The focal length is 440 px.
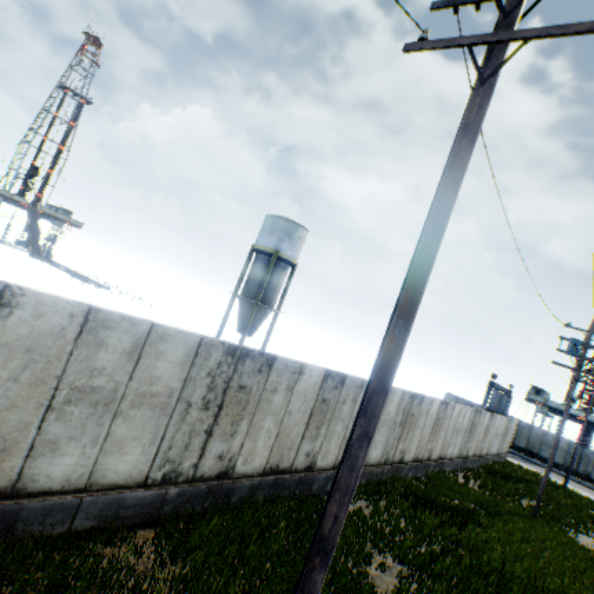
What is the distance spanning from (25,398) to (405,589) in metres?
8.52

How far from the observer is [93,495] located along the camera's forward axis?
295 inches

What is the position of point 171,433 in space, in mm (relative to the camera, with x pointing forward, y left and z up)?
(8557, 2415, -2575)

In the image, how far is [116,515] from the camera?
8000 millimetres

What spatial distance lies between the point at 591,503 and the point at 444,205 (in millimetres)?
38764

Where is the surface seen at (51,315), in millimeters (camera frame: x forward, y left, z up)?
(6123, 3490, -253)

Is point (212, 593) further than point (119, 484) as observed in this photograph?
No

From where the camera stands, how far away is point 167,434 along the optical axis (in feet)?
27.8

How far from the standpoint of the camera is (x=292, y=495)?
12687 millimetres

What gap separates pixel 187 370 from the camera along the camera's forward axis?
843cm

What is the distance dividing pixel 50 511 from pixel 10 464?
1185mm

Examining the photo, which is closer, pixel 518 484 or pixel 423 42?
pixel 423 42

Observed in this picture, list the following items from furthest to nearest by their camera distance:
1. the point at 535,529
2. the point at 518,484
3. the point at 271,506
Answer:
1. the point at 518,484
2. the point at 535,529
3. the point at 271,506

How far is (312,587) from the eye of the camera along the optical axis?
182 inches

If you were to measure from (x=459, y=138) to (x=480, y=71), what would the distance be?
85cm

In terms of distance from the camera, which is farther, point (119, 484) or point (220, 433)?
point (220, 433)

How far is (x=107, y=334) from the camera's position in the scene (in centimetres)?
689

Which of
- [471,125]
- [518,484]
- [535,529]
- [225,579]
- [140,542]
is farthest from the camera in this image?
[518,484]

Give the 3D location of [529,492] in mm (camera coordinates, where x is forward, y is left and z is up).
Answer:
(29113, -14235, -11912)

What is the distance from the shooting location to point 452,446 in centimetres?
2487

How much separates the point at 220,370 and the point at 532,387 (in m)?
64.3

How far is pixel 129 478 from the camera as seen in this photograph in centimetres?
804

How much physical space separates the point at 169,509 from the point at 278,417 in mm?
3278
